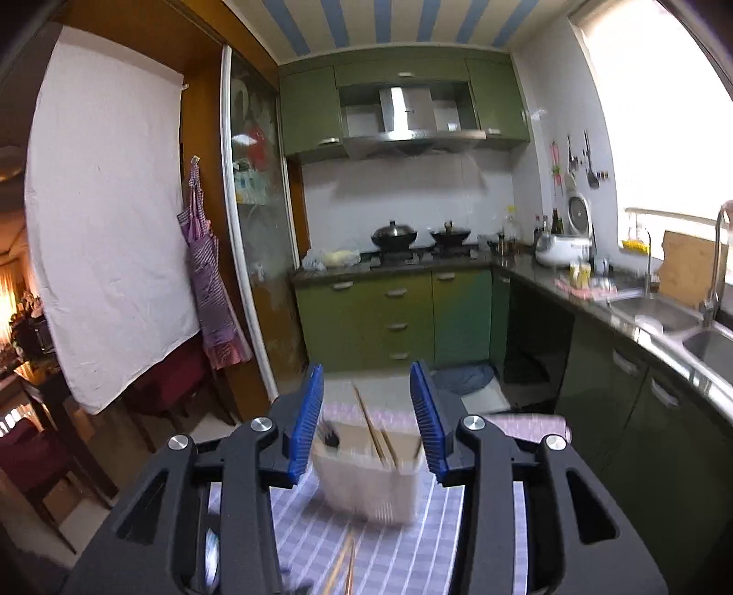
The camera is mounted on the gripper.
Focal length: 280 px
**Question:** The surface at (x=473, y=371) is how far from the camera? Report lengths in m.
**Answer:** ~1.873 m

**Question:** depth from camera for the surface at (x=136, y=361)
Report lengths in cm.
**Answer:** ~81.3 cm

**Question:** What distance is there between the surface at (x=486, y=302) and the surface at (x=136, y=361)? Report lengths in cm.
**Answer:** ~193.7 cm

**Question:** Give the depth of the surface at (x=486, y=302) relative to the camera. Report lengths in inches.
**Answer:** ~68.3 in

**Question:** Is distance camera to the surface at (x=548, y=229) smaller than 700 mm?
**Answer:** No

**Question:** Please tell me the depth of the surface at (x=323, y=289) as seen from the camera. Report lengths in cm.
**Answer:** ~178.5 cm

